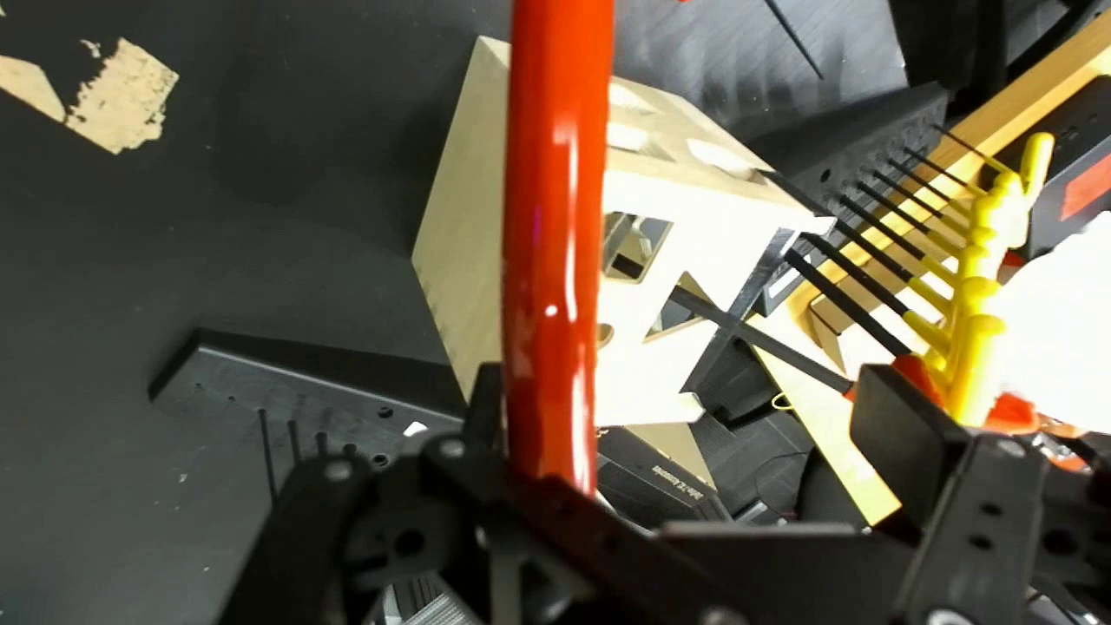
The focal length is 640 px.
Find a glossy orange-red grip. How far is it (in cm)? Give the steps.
Pixel: (556, 243)
Edges: (503, 245), (600, 248)
Size in pixels = √((600 - 503)² + (248 - 245)²) = 97 px
True size ≈ 1.7 cm
Distance from the camera = focal length × true size / size in pixels = 640 × 1.7 / 97 = 11.2 cm
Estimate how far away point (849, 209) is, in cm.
47.4
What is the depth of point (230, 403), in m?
0.39
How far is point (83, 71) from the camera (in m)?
0.27
